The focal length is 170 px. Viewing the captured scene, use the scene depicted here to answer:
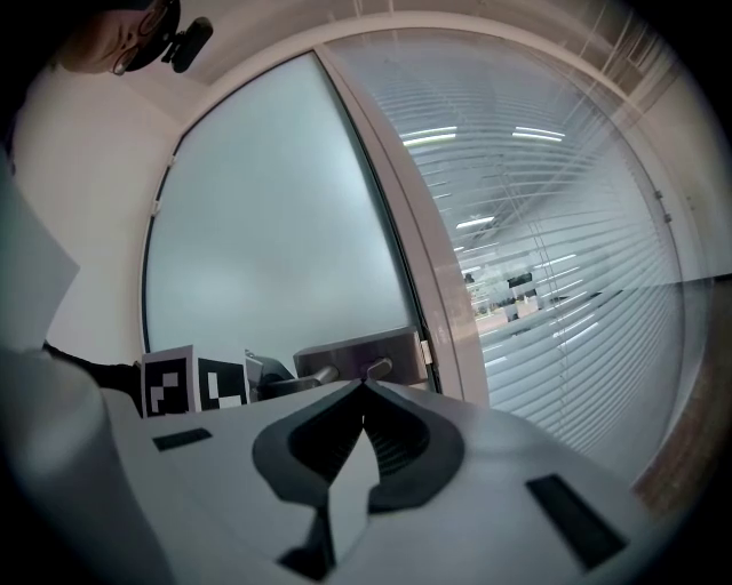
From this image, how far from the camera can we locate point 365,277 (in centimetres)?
23.7

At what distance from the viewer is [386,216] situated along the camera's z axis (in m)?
0.239

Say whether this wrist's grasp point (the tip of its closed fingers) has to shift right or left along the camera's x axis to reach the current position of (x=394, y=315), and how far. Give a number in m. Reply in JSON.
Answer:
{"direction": "right", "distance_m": 0.045}

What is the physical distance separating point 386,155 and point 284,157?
22.6 centimetres

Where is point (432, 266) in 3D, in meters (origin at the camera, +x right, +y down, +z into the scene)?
(0.079, -0.032, 0.194)

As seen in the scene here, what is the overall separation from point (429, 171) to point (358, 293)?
0.219 metres

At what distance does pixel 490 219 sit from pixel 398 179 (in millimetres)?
146

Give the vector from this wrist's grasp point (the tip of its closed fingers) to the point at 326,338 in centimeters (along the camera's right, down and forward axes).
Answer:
(-4.9, 1.1, 13.2)

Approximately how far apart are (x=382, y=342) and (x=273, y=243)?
0.236m

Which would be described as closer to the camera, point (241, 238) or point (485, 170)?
point (485, 170)

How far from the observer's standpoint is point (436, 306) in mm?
190

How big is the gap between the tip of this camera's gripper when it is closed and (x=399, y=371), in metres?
0.103

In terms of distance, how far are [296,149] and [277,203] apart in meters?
0.139

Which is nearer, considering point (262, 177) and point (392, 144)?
point (392, 144)

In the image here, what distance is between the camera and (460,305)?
0.599 feet

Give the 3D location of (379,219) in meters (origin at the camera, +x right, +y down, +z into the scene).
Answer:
(0.020, -0.110, 0.241)

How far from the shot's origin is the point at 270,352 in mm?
249

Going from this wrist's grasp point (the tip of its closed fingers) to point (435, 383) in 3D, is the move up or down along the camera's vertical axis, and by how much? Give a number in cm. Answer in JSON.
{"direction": "down", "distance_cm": 6.4}

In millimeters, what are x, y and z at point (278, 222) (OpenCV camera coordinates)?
(-152, -126, 269)

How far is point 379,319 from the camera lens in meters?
0.230

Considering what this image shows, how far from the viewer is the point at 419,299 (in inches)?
7.87

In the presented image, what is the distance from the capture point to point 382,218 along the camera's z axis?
0.240 meters

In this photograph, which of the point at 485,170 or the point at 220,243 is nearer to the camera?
the point at 485,170

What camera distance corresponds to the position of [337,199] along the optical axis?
0.835ft

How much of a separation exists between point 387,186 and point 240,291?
0.295 metres
